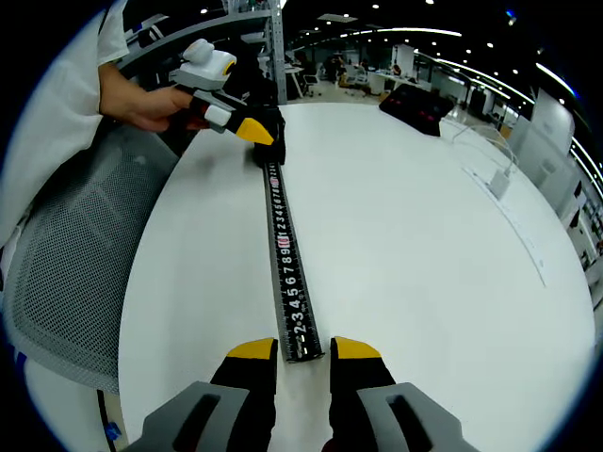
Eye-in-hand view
Tell me the distance between the camera and pixel (294, 124). (Unit: centimetres)
Roughly 41.4 cm.
Is pixel (351, 197) less than 50 cm from the camera?
Yes.
which one is more distant pixel (378, 292) or pixel (146, 235)
Pixel (146, 235).
Is it the case that pixel (356, 80) is closer to the camera than pixel (170, 267)?
No.
For the log: distance between pixel (378, 292) and pixel (356, 80)? (Unit: centimetres)
Roughly 523.2 cm.
What's the distance from my viewpoint to pixel (332, 93)? (Unit: centimetres)
Roughly 318.3 cm.
How far is pixel (146, 235) from pixel (294, 124)? (Unit: centimetres)
Roughly 38.5 cm.
Work out how far pixel (332, 93) is from pixel (170, 267). (Unit: centimetres)
Roughly 425.8 cm.
